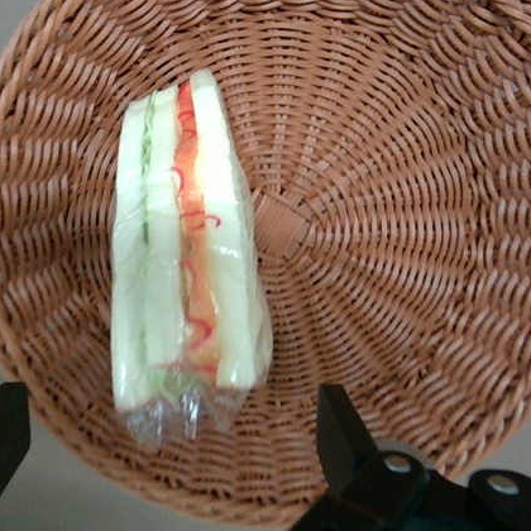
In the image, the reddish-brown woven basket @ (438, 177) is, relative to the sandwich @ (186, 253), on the right.
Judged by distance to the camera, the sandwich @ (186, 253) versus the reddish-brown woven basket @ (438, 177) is closer.
